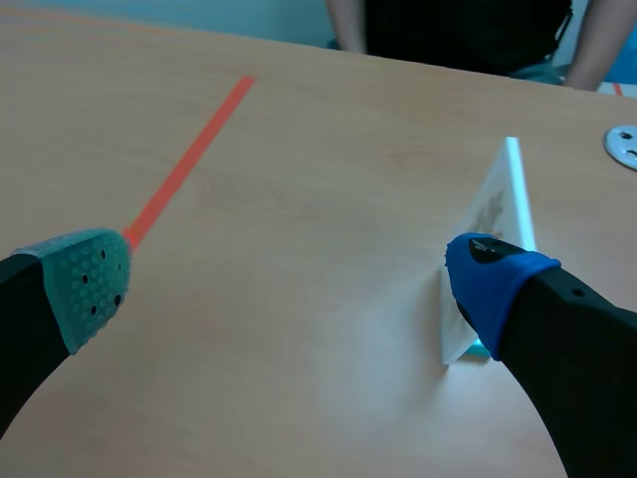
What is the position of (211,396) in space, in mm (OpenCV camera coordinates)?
(-86, 121, 293)

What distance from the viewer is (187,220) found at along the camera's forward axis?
1.270 ft

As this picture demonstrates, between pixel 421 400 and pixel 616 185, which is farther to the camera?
pixel 616 185

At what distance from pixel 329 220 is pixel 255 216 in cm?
7.5

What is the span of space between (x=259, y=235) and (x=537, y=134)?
1.146 ft

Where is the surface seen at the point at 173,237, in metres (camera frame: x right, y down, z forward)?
(-0.146, 0.000, 0.375)

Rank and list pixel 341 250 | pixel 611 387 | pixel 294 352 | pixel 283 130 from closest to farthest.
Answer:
1. pixel 611 387
2. pixel 294 352
3. pixel 341 250
4. pixel 283 130

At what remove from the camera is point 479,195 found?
10.29 inches

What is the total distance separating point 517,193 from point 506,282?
0.131m

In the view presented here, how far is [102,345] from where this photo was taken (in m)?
0.315

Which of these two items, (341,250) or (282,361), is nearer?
(282,361)

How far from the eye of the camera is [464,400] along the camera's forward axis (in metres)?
0.293

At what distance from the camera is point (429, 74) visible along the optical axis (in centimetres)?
52.8

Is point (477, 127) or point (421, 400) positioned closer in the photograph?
point (421, 400)

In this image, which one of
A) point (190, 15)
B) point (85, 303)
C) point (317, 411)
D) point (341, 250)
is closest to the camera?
point (85, 303)

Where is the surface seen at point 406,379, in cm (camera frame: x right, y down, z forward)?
(6.4, 11.1, 30.2)

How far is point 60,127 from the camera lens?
0.467m

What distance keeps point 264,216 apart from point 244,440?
7.92 inches

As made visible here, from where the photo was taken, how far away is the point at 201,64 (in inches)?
21.34

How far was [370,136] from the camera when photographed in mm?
457

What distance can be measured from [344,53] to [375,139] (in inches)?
7.35

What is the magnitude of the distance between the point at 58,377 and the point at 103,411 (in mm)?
49

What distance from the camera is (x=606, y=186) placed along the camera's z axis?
1.361 ft
